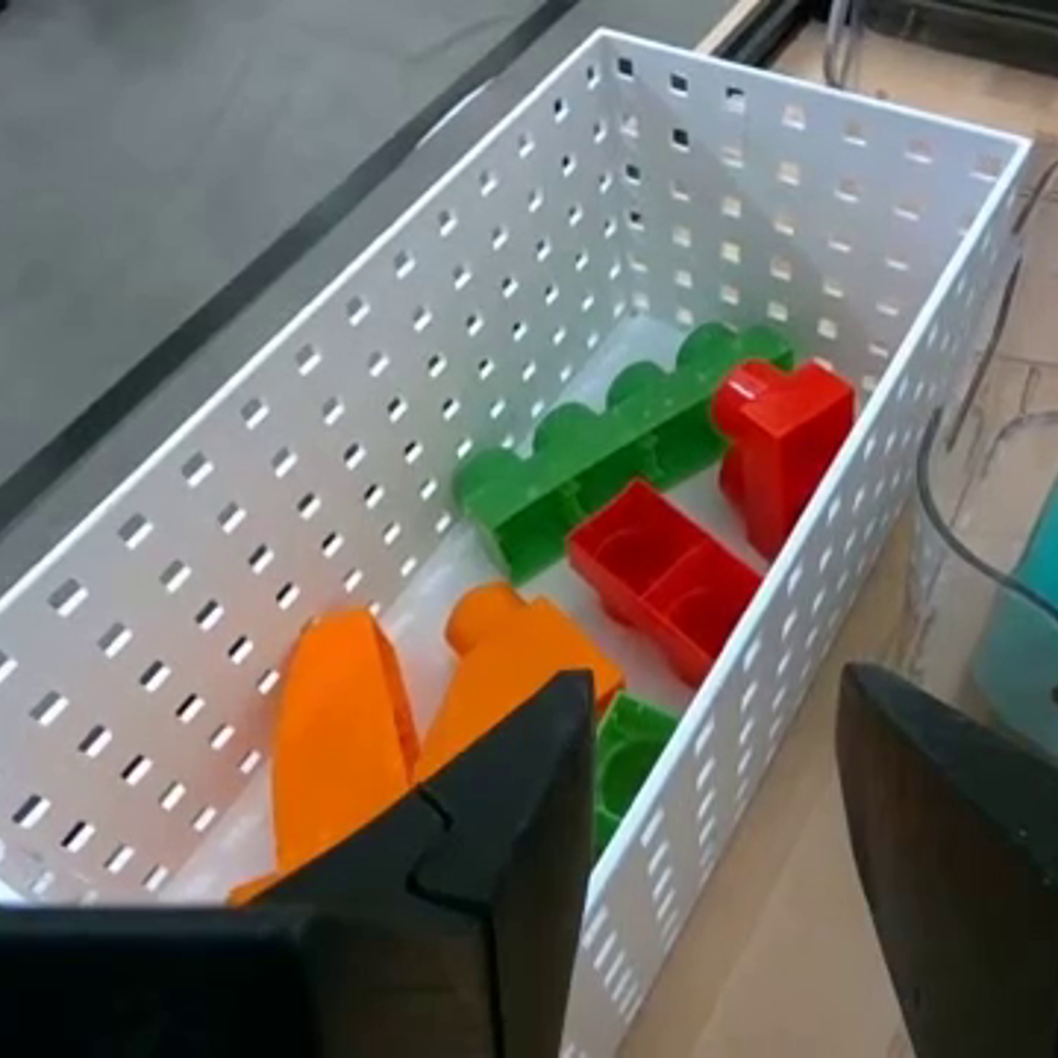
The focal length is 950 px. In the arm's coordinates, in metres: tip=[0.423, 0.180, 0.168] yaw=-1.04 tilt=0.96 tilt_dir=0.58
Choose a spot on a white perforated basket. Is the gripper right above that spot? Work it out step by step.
White perforated basket: pixel (221, 559)
Spot straight below the gripper: (723, 987)
Error right in the image ~ -0.125 m
Error up in the image ~ 0.090 m
Image right, in the arm's axes = (cos(yaw), sin(yaw)) = (cos(-1.04), sin(-1.04)) = (0.506, -0.862)
Image up, in the arm's axes = (-sin(yaw), cos(yaw)) = (0.862, 0.506)
Move = error right * image right + error up * image up = -0.125 * (0.506, -0.862) + 0.090 * (0.862, 0.506) = (0.014, 0.153) m
New position = tip + move = (0.423, 0.180) + (0.014, 0.153) = (0.437, 0.333) m
Length of the move = sqrt(0.014**2 + 0.153**2) = 0.154 m
Lined up (within 0.02 m)? 0.154 >= 0.02, so no
